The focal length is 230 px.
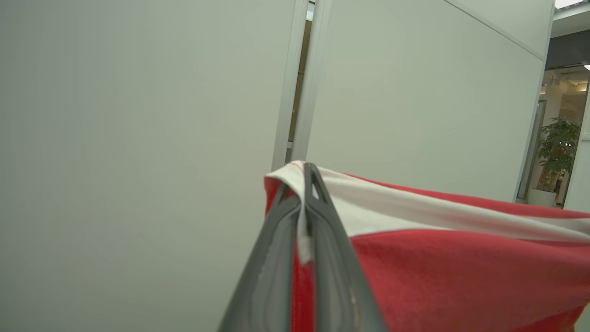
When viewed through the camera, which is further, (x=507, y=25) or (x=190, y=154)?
(x=507, y=25)

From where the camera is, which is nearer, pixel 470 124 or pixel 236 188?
pixel 236 188

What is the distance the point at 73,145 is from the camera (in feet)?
1.281

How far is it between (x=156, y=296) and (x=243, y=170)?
33.6cm

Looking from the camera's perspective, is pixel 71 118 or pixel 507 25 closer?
pixel 71 118

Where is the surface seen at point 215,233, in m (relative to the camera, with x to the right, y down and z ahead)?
(-0.178, 0.168, 0.506)

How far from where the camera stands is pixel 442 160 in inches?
27.94

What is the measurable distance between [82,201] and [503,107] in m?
1.221

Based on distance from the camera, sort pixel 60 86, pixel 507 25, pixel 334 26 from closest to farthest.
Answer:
pixel 60 86, pixel 334 26, pixel 507 25

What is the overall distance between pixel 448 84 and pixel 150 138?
79.4cm

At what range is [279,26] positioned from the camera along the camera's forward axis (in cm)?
47.2

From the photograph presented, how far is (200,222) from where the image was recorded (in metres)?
0.491

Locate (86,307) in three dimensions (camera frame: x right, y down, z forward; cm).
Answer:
(-42.8, 30.7, 43.6)

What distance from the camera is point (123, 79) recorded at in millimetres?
391

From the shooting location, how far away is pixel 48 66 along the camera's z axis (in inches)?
13.79

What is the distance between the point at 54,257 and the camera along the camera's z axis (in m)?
0.405

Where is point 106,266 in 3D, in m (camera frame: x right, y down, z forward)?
(-0.381, 0.219, 0.439)

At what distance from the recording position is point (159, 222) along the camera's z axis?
46.2 cm

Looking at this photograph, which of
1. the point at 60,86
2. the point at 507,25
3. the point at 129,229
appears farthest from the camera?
the point at 507,25

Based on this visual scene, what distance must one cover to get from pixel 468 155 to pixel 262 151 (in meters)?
0.700

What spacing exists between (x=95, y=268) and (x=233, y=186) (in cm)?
31.5

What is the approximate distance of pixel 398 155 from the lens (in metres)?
0.644

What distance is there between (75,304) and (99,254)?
11.9 centimetres
